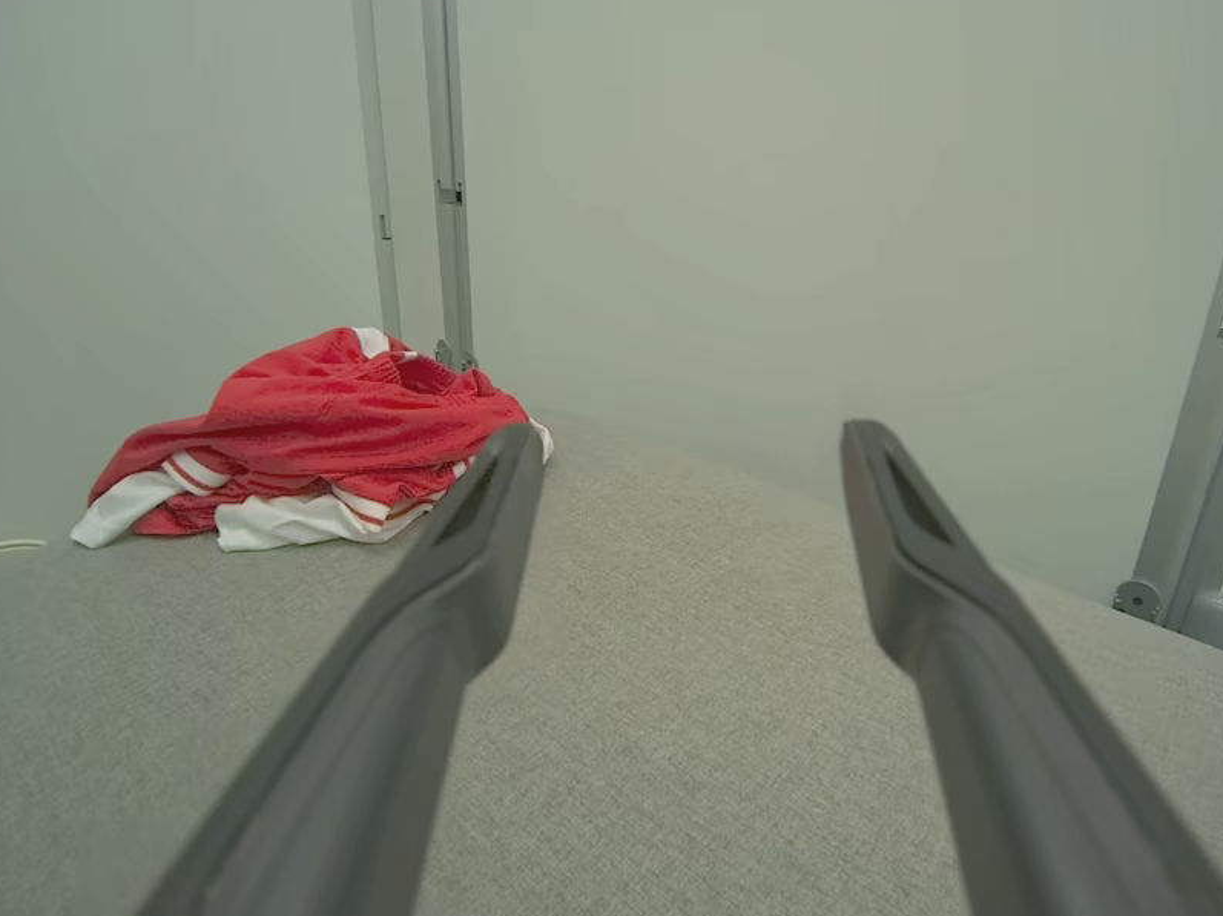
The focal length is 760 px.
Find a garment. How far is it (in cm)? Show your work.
Location: (339, 434)
Opposite edges: (235, 371), (337, 537)
Apparent size = sqrt((337 - 235)**2 + (537 - 371)**2) = 195 px
Physical size ~ 11.6 cm
Distance from the camera = focal length * physical size / apparent size = 760 * 11.6 / 195 = 45.2 cm
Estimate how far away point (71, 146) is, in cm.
79.2
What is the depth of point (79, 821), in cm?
28.7
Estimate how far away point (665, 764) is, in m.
0.304
